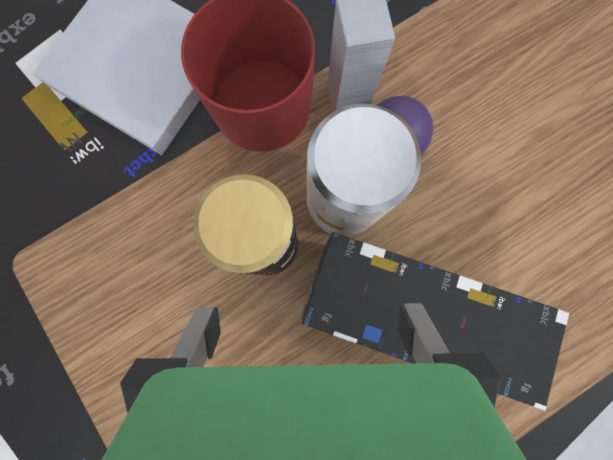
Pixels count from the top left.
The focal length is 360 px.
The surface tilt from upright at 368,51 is 0 degrees.
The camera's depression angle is 82 degrees.
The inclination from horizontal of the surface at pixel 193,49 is 89 degrees.
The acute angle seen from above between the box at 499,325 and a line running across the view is 19 degrees.
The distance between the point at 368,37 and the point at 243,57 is 5.7 inches.
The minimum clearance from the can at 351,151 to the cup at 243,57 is 1.5 inches.
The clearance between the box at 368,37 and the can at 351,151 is 1.7 inches.
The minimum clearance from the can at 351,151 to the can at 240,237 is 0.7 inches.
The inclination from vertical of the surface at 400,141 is 90 degrees.
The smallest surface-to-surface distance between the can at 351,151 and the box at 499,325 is 0.4 inches.
